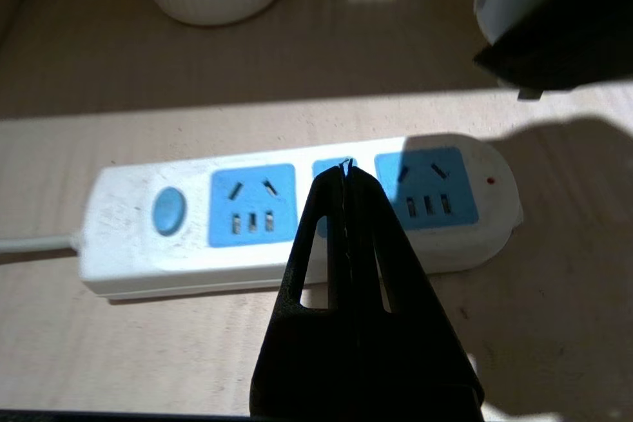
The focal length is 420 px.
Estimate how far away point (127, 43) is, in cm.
26.0
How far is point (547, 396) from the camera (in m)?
0.155
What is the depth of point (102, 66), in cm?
25.1
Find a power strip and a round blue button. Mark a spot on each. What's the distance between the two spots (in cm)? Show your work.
Power strip: pixel (191, 223), depth ≈ 15.6 cm
Round blue button: pixel (170, 203), depth ≈ 15.8 cm
Difference across the image ≈ 1.1 cm
Depth difference = 15.8 - 15.6 = 0.2 cm
Distance = √(difference across the image² + depth difference²) = √(1.1² + 0.2²) = 1.1 cm
